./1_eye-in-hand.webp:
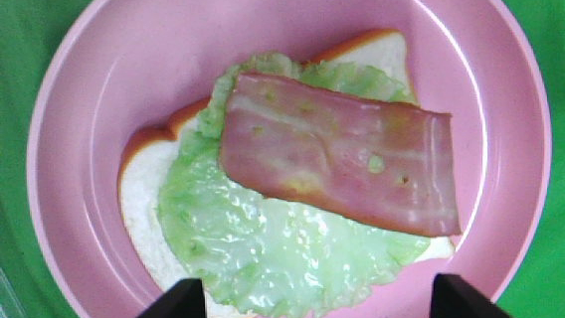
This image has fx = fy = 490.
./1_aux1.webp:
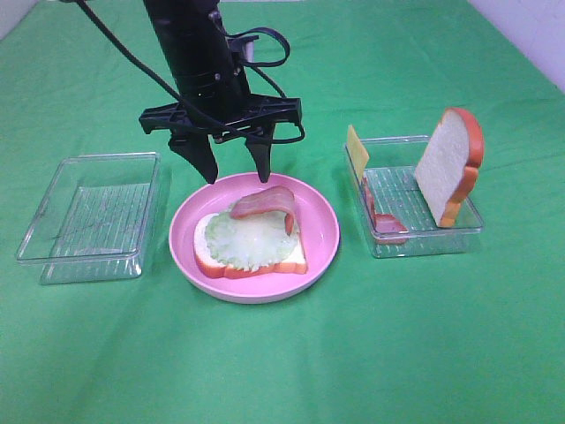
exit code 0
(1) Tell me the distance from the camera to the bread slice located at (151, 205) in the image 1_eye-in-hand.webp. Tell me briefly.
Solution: Depth: 0.196 metres.
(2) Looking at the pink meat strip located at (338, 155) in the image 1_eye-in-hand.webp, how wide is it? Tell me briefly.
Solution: About 0.042 metres, judging by the image.
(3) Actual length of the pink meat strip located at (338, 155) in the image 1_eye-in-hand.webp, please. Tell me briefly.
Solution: close to 0.086 metres
